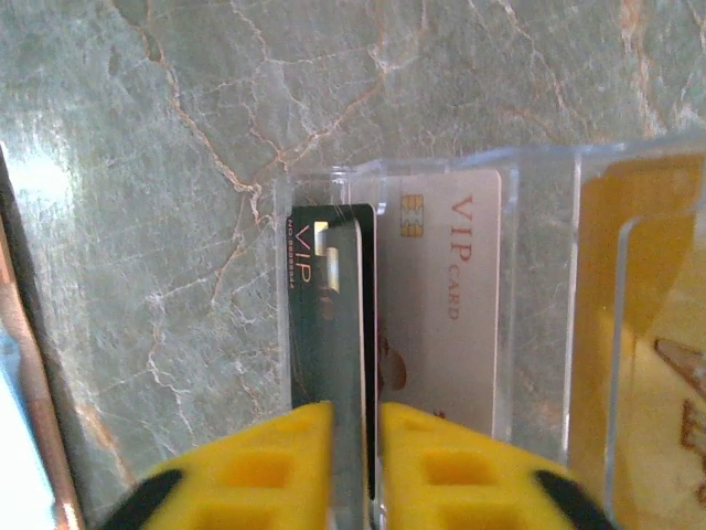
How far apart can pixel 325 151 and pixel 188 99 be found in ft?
0.169

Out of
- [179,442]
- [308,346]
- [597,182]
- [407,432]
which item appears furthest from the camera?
[179,442]

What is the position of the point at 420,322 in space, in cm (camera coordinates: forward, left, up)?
(11.7, -1.7, -1.7)

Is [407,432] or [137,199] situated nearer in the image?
[407,432]

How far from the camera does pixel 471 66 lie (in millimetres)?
163

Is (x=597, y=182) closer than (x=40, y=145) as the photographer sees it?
Yes

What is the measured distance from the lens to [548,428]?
184 mm

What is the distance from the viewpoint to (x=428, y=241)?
0.369 ft

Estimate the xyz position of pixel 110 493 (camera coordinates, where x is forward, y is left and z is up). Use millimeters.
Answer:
(163, 94, -89)

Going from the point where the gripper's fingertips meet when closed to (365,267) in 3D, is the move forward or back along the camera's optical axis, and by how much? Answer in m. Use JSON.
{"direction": "forward", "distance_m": 0.019}

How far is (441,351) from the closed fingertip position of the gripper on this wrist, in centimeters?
3.1

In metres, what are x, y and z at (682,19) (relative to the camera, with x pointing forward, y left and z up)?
(0.171, -0.129, 0.096)

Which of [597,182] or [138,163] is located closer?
[597,182]

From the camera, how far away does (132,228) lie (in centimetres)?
15.4

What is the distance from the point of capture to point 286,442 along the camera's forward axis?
73 millimetres

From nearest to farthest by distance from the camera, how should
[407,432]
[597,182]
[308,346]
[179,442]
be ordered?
[407,432]
[597,182]
[308,346]
[179,442]

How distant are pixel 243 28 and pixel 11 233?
109 millimetres

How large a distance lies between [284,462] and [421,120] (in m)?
0.131

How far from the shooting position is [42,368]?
15.3 centimetres

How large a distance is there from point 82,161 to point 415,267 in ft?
0.401

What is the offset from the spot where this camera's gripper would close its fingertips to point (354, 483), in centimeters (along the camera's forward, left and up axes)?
(1.8, 0.1, -2.2)

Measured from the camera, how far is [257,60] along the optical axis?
153mm

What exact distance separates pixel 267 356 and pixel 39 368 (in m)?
0.080

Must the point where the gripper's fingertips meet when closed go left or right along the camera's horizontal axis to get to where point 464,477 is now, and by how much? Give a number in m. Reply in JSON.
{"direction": "right", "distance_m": 0.018}

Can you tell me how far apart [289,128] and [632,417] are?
0.442 feet

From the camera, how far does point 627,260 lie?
93mm

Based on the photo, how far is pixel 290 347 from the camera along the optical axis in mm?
155
